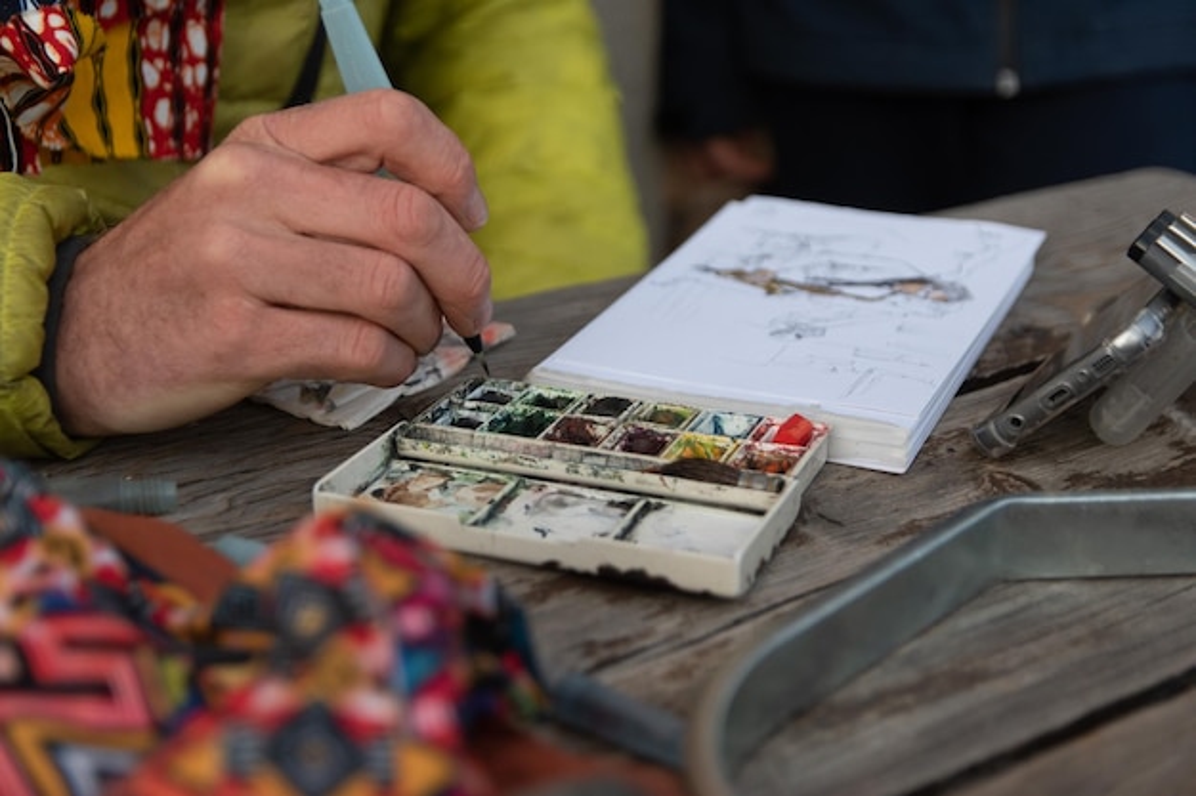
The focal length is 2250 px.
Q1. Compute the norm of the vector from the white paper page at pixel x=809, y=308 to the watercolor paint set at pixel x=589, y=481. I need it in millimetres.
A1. Approx. 144 millimetres.

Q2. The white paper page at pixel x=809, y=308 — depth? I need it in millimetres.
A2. Approx. 684 millimetres.

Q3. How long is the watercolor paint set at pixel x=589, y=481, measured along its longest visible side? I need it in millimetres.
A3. Approx. 121 millimetres.

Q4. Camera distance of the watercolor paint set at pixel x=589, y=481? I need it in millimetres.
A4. Approx. 565 millimetres.

